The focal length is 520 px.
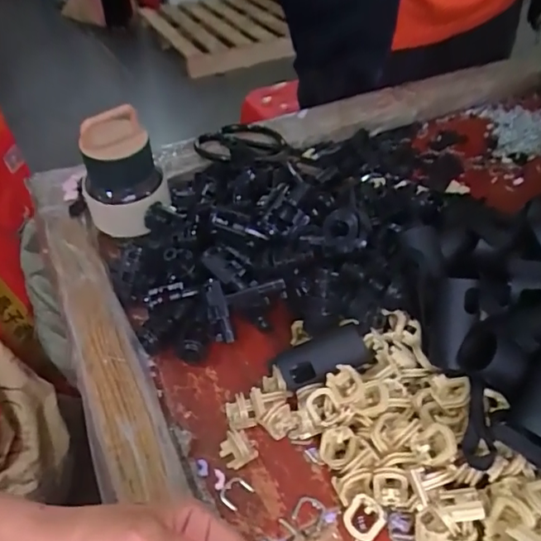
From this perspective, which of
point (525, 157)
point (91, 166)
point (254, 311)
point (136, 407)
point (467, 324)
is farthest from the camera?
point (525, 157)

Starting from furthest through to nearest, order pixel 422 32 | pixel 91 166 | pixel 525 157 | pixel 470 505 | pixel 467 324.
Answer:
pixel 422 32 > pixel 525 157 > pixel 91 166 > pixel 467 324 > pixel 470 505

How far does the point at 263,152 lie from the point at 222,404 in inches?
11.98

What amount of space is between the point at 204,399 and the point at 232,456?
55 millimetres

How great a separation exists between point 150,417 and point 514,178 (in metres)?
0.468

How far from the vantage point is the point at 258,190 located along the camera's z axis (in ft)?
1.536

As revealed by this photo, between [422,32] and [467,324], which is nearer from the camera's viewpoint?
[467,324]

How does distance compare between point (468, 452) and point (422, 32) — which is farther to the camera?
point (422, 32)

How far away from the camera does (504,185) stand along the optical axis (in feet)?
1.880

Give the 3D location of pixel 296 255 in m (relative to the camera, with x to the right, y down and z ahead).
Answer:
(0.021, -0.012, 0.409)

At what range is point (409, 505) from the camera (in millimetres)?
312

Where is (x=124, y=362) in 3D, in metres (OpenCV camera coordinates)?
(-0.112, 0.071, 0.397)

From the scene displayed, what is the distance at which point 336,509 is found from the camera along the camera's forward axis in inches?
12.90

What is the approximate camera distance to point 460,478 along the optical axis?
1.021 feet

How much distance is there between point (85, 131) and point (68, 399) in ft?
2.694

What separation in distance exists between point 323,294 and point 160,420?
0.146 m

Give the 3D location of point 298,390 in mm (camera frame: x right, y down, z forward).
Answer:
(20, 85, 365)

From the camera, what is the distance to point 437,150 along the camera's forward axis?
629mm

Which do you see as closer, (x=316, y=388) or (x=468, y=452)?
(x=468, y=452)

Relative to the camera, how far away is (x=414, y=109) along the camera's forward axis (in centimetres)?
65.4

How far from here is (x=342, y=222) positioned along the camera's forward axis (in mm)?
394

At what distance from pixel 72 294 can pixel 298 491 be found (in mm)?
250

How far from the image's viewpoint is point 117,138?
0.473 metres
